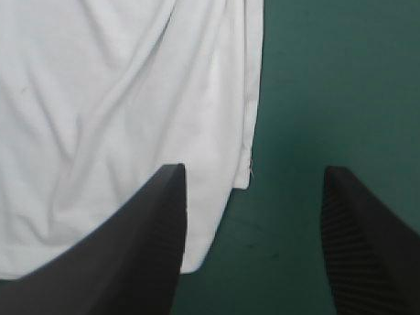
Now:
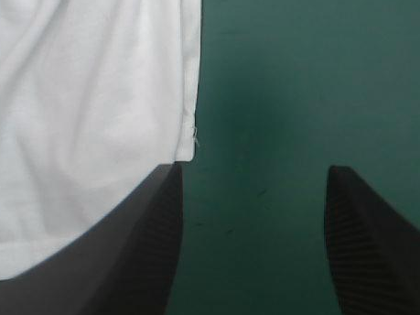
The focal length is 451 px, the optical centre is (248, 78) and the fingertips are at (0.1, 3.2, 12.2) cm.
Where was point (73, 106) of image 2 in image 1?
[154, 137]
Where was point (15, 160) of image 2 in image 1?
[103, 179]
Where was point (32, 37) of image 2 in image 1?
[126, 80]
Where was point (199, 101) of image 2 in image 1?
[256, 138]
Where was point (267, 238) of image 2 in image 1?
[308, 262]
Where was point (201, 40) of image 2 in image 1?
[260, 86]
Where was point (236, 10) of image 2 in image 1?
[291, 62]
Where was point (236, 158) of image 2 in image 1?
[285, 189]
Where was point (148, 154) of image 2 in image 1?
[210, 179]
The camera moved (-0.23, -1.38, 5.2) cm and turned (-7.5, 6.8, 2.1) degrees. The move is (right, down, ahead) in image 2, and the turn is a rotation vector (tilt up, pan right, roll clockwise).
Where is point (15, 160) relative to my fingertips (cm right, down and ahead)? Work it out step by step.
Same point in image 1: (103, 179)
Lens distortion: small
Without the rotation = (103, 179) rotated by (7.5, -6.8, -2.1) degrees = (48, 128)
Shift in x = 48 − 15 = 33 px
Pixels from centre = 48 − 248 = -200 px
Depth = (focal length × move right − pixels from centre × move ahead) / shift = (451 × (-0.23) − (-200) × 5.2) / 33 = (-103.73 − (-1040)) / 33 = 936.27 / 33 = 28.4 cm
Right of the camera ≈ -14.5 cm
Down from the camera ≈ 5.1 cm
Offset = (right, down, depth) − fingertips = (-14.5, 5.1, 28.4) − (0.1, 3.2, 12.2) = (-14.6, 1.9, 16.2) cm
Would closing now pinch that exact spot? no
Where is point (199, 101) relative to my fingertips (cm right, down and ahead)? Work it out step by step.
Same point in image 1: (256, 138)
Lens distortion: small
Without the rotation = (256, 138) rotated by (7.5, -6.8, -2.1) degrees = (204, 79)
Shift in y = 79 − 101 = -22 px
Pixels from centre = 79 − 78 = 1 px
Depth = (focal length × move down − pixels from centre × move ahead) / shift = (451 × (-1.38) − 1 × 5.2) / (-22) = (-622.38 − 5.2) / (-22) = -627.58 / (-22) = 28.5 cm
Right of the camera = (x − centre x) × depth / focal length = (199 − 248) × 28.5 / 451 = -3.1 cm
Down from the camera = (y − centre y) × depth / focal length = (101 − 78) × 28.5 / 451 = 1.5 cm
Offset = (right, down, depth) − fingertips = (-3.1, 1.5, 28.5) − (0.1, 3.2, 12.2) = (-3.2, -1.7, 16.3) cm
Would closing now pinch that exact spot? no
